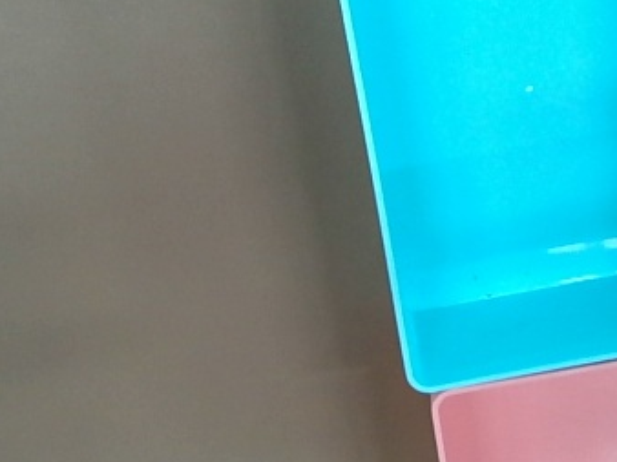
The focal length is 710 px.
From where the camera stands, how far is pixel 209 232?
529 mm

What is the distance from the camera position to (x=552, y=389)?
1.864ft

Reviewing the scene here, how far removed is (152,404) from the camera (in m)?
0.572

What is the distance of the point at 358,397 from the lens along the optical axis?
571mm

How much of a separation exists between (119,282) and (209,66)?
0.584 feet

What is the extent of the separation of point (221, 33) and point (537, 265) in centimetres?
28.9

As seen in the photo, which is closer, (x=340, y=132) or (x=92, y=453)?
(x=340, y=132)

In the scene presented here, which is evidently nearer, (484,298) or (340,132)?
(340,132)

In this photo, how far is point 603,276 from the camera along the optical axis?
0.542 metres

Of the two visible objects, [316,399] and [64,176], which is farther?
[316,399]

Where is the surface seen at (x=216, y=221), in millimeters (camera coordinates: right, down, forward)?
(-69, -7, 526)

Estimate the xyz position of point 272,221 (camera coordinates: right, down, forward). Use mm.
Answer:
(-27, -7, 527)

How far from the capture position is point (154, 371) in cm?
56.3

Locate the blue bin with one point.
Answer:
(382,189)

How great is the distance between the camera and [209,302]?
545 millimetres

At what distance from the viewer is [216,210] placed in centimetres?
52.3

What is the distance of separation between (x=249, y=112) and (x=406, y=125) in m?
0.112

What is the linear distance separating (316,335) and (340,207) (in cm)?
10.5
